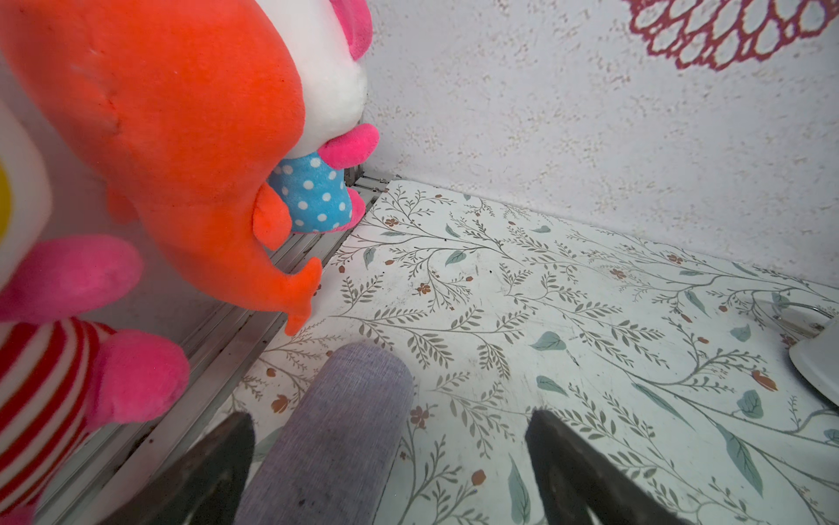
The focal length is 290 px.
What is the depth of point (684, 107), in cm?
33.4
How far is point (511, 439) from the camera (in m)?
0.195
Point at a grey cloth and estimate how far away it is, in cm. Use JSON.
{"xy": [319, 482], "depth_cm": 14.2}
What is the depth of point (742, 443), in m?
0.205
